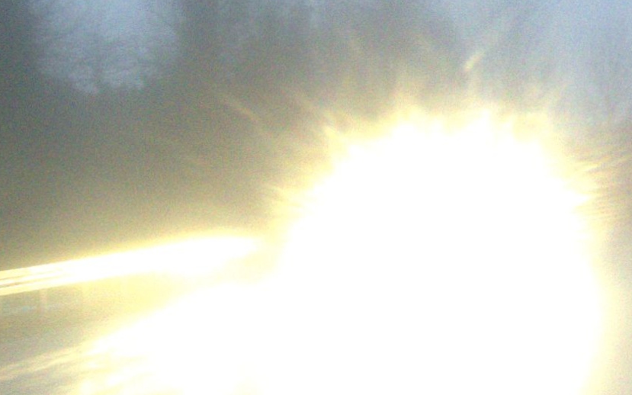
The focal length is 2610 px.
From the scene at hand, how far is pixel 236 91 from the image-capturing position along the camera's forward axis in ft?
175

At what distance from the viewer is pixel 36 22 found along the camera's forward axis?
38.8m

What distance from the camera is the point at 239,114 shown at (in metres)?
53.4

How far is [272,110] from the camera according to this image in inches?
2125

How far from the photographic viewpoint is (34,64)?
3875cm

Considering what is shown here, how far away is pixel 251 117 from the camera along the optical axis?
176 feet

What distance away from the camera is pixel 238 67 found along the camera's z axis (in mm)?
53381

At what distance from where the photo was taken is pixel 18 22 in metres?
38.6

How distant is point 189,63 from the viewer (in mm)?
53279
